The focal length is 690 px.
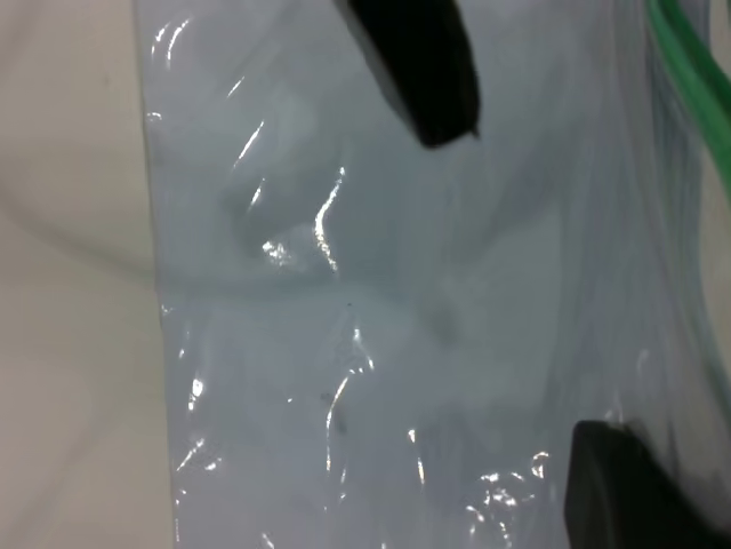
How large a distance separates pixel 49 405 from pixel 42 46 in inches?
5.67

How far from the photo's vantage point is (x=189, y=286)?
24.5 cm

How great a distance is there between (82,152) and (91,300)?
0.193 feet

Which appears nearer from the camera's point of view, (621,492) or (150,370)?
(621,492)

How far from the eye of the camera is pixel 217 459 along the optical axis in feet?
0.753

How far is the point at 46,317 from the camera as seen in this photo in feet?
0.835

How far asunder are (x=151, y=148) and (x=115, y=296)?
0.191 feet

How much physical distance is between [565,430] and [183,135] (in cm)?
17.0

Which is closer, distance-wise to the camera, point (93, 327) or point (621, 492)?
point (621, 492)

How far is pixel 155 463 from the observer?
238 millimetres

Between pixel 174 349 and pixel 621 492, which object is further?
pixel 174 349

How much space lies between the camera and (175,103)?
270 millimetres

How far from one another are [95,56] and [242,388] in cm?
14.8

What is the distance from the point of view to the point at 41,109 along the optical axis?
0.904 ft

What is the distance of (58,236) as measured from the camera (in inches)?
10.30

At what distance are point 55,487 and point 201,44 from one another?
172mm

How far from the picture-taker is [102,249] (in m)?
0.259

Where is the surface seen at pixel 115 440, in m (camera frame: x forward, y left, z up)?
(0.241, 0.084, -0.055)

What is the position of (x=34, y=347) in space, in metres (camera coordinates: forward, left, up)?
(0.252, 0.117, -0.024)

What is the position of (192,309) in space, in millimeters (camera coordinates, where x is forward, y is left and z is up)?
(243, 58, -10)

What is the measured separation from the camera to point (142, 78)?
273 millimetres
